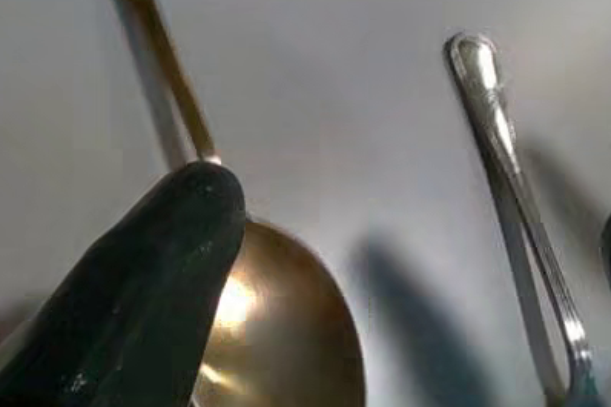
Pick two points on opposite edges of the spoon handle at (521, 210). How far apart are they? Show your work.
Real span ≈ 12.3 cm
Edges: (466, 34), (576, 384)
Apparent span = √((576 - 466)² + (384 - 34)²) = 367 px
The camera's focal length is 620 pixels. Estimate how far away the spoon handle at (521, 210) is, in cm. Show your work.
Depth = focal length × real span / apparent span = 620 × 12.3 / 367 = 20.8 cm
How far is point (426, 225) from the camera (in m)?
0.183
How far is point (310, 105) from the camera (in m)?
0.182
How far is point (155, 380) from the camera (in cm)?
6.9
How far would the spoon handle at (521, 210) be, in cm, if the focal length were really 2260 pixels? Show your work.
Depth = focal length × real span / apparent span = 2260 × 12.3 / 367 = 75.7 cm
